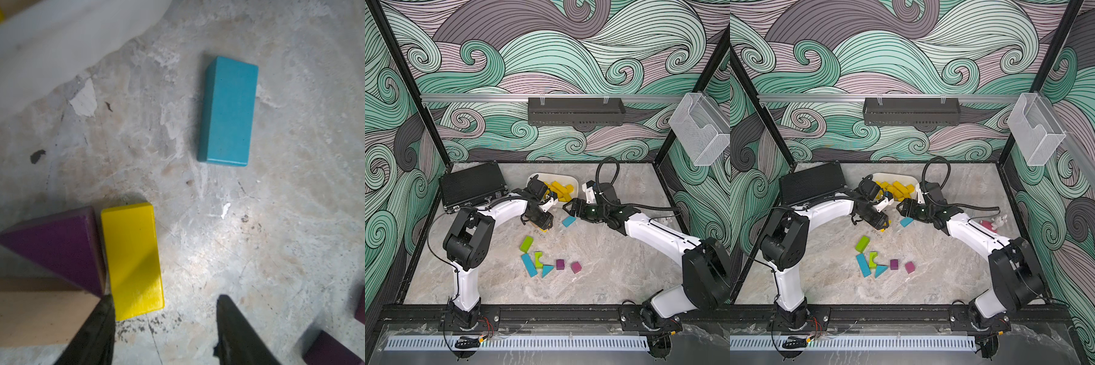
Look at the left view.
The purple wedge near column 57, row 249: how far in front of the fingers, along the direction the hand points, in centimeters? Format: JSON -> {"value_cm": 1.1}
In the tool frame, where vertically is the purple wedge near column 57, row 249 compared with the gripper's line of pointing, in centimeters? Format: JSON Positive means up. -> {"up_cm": 2.0}
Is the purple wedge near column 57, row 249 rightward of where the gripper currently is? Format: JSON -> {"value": false}
